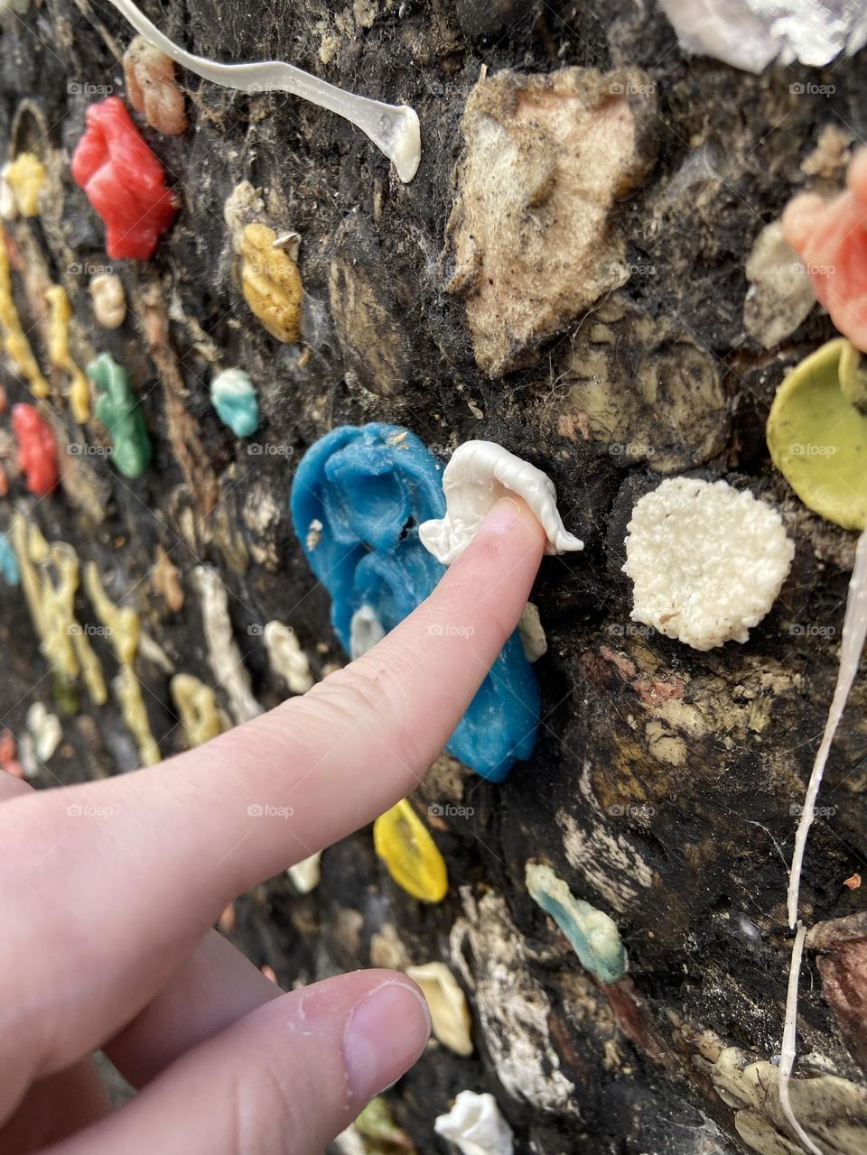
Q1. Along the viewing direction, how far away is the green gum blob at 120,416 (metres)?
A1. 0.293 m

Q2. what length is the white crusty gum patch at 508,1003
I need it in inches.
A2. 1.7 in

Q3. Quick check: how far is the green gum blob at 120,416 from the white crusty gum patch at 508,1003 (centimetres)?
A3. 15.0 cm

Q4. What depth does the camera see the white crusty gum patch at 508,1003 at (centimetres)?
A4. 24.1 cm

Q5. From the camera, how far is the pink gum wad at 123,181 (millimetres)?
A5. 251 mm

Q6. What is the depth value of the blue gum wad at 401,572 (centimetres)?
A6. 22.0 cm

